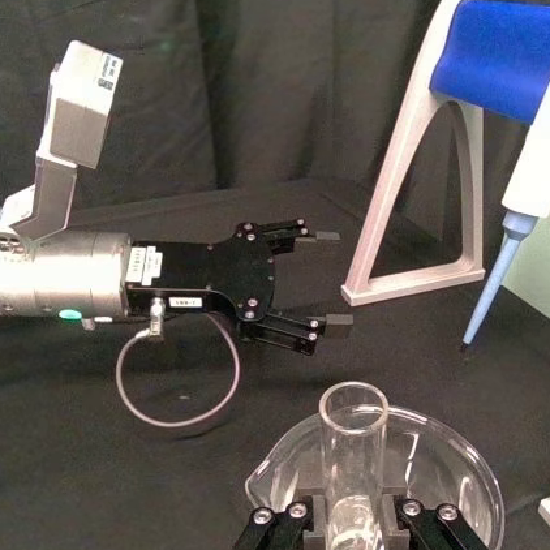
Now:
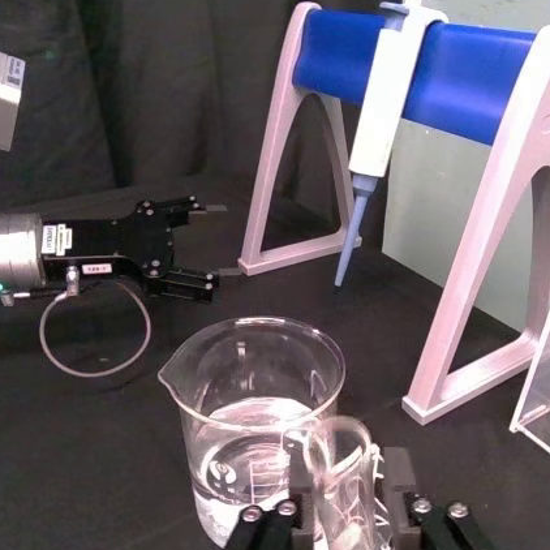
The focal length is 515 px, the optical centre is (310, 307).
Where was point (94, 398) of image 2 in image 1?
[169, 446]
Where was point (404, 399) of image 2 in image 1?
[544, 502]
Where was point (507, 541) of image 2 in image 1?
out of view
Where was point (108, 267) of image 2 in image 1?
[198, 302]
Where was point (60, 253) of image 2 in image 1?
[146, 282]
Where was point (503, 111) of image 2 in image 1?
out of view
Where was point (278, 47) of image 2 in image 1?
[404, 43]
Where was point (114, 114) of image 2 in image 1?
[221, 111]
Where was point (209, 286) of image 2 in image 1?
[312, 335]
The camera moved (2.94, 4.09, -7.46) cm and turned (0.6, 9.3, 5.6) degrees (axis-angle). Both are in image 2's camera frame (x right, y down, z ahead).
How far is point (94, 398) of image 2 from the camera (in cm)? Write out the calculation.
In image 1: (169, 446)
Lens distortion: small
Without the rotation = (169, 446) rotated by (-0.6, -9.3, -5.6) degrees = (89, 478)
Parallax in y = 478 - 398 = 80 px
Pixels from centre = 478 - 307 = 171 px
Depth = (focal length * move down - pixels from centre * move ahead) / parallax = (515 * 4.09 - 171 * (-7.46)) / 80 = (2106.35 - (-1275.66)) / 80 = 3382.01 / 80 = 42.3 cm
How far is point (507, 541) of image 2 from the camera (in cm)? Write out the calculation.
In image 1: out of view, so can't triangulate
Depth ~ 32.6 cm
